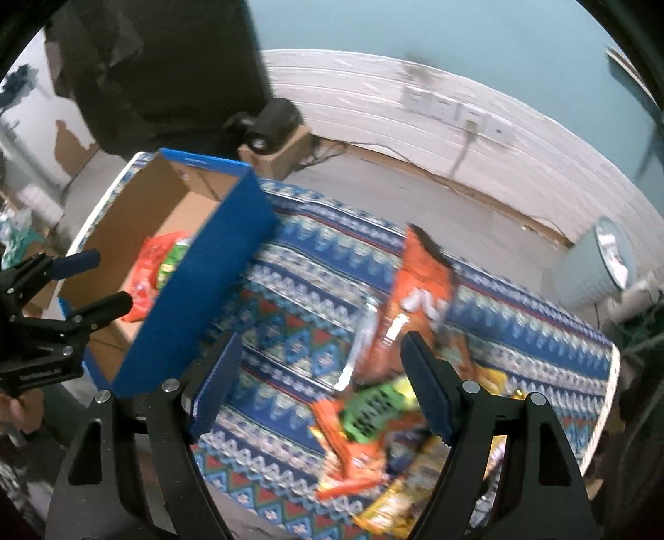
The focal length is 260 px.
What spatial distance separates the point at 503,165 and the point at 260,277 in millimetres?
774

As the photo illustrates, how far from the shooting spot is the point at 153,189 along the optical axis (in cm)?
35.6

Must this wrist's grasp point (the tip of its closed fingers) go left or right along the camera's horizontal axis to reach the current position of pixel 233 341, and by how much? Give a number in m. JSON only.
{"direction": "left", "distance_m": 0.038}

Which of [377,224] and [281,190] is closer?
[377,224]

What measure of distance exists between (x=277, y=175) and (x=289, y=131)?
0.173 meters

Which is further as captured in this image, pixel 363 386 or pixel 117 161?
pixel 117 161

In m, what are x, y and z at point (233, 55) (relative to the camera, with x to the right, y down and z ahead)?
(-0.278, -0.671, 0.563)

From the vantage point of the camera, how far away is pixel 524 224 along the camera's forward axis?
2.299ft

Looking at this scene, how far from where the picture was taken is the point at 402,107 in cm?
64.0

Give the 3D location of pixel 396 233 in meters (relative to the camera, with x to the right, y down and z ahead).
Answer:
(0.094, -0.045, 0.312)

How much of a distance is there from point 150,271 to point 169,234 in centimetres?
6.9

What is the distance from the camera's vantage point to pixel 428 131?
2.188 ft

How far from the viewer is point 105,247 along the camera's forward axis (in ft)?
0.999

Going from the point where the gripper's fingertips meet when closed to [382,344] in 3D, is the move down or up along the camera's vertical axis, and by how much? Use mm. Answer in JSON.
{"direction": "down", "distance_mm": 32}

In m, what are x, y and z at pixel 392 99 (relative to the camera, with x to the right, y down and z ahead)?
(0.216, -0.512, 0.630)

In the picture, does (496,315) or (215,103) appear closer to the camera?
(496,315)

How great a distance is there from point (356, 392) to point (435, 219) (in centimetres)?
69.5

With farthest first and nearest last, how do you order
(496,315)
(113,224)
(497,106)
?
(497,106)
(113,224)
(496,315)

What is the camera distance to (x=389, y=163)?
0.859 meters

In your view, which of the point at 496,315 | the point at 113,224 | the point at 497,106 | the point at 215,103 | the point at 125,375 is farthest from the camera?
the point at 215,103

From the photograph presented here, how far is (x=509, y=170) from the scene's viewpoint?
595 millimetres

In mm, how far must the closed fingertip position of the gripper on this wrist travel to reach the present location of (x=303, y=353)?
165

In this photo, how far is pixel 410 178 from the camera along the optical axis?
0.834m

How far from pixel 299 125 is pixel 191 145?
0.423 metres

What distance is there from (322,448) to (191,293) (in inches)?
8.88

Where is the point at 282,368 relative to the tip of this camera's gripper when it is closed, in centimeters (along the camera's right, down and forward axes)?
(-4.5, 7.7, 14.5)

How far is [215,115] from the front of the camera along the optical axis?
2.199ft
